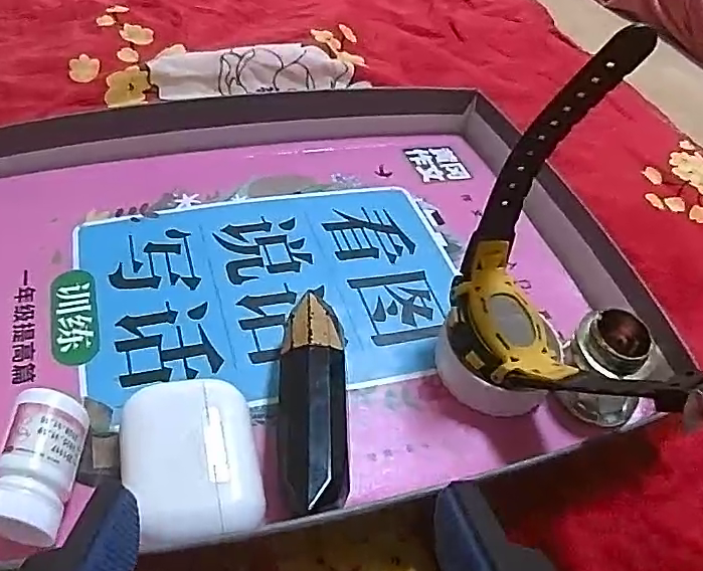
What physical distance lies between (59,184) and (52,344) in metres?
0.105

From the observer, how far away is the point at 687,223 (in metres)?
0.360

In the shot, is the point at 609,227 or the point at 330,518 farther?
the point at 609,227

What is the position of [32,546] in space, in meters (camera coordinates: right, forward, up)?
(-0.099, 0.163, -0.081)

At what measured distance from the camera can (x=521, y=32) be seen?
52.1 centimetres

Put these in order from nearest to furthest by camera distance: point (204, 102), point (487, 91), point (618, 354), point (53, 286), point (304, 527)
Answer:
point (304, 527)
point (618, 354)
point (53, 286)
point (204, 102)
point (487, 91)

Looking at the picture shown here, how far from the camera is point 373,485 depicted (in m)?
0.204

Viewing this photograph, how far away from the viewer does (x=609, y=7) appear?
733 mm

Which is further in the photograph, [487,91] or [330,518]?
[487,91]

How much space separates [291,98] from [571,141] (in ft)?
0.673

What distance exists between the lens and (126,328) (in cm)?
23.3

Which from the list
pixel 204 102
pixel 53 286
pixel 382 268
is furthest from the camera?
pixel 204 102

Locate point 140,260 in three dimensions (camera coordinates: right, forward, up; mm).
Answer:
(-92, 259, 12)

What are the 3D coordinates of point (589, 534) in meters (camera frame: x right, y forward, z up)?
(0.094, 0.211, -0.093)

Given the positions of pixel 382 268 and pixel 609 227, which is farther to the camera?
pixel 609 227

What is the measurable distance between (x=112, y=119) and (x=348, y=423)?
20.3 centimetres

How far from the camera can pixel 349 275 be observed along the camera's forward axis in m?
0.272

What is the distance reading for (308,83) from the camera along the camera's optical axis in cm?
39.6

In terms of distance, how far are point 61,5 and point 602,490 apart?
50.3cm

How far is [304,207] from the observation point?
29.9 cm

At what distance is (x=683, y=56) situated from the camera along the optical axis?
0.664m

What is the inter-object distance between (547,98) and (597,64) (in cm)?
29.0

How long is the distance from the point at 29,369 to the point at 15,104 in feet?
0.690
